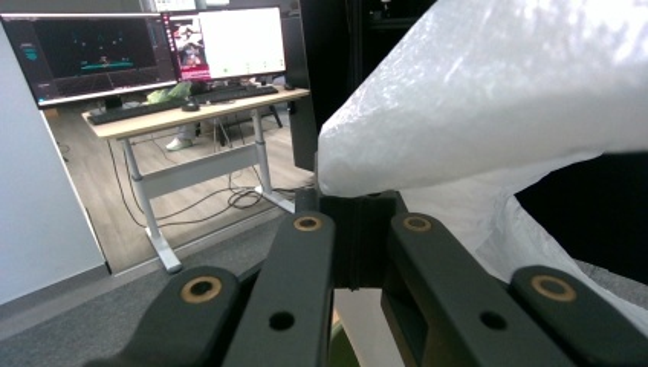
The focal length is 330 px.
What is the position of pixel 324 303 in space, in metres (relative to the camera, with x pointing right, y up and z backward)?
(0.000, -0.020, -0.056)

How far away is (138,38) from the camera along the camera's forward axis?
5.019 feet

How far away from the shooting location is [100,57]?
4.745 feet

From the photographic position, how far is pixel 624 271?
1.145 metres

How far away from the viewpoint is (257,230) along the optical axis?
6.247 ft

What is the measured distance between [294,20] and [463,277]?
76.03 inches

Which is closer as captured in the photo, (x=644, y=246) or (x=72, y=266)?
(x=644, y=246)

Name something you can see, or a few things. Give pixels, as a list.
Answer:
- white film (476, 100)

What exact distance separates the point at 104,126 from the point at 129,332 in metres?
0.833

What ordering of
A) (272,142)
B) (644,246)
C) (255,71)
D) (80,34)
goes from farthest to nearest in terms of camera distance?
(272,142) > (255,71) > (80,34) > (644,246)

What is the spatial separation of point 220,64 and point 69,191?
93.7 centimetres

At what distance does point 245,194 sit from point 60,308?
1.164m

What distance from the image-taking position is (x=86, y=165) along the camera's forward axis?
10.084ft

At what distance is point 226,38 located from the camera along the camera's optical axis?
1.746 metres

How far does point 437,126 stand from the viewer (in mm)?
100

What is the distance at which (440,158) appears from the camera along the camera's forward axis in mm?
102

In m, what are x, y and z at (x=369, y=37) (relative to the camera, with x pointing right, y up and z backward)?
(0.206, 0.661, -1.499)

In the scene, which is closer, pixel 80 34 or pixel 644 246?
pixel 644 246
